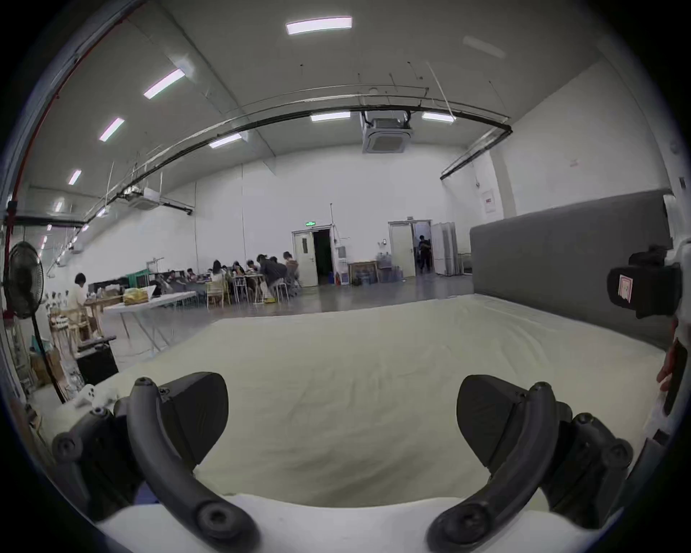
Prompt: Check if the point at (478, 355) is closer to camera than the point at (342, 303).
Response: yes

Prompt: Check if the point at (197, 285) is closer to camera than the point at (242, 212).
Response: yes

Prompt: I want to know how far the point at (360, 143) is from the camera.
Response: about 6.94 m

Prompt: What's the length of the vector from the point at (242, 212) to the point at (197, 285)?
Response: about 3.53 m

Prompt: Looking at this photo, what's the depth of the point at (283, 242)?
Response: about 7.32 m

